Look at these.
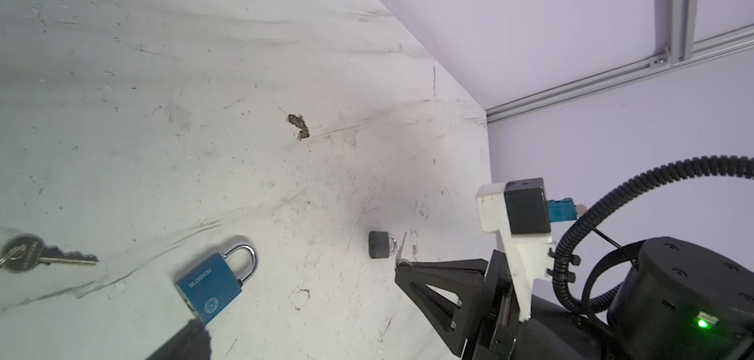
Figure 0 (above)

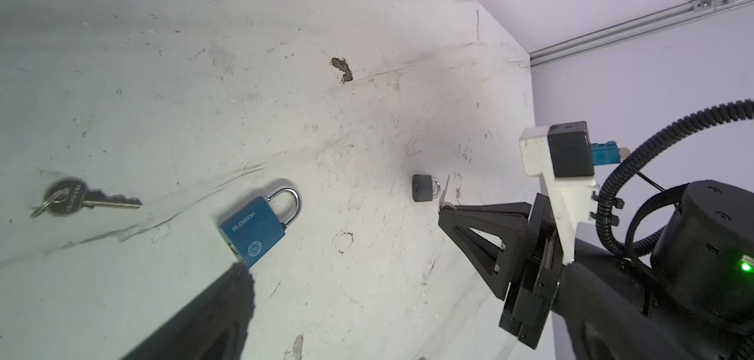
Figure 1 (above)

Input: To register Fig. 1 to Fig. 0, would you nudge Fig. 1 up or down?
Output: down
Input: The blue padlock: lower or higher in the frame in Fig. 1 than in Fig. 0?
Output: higher
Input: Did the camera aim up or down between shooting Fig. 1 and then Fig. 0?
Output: up
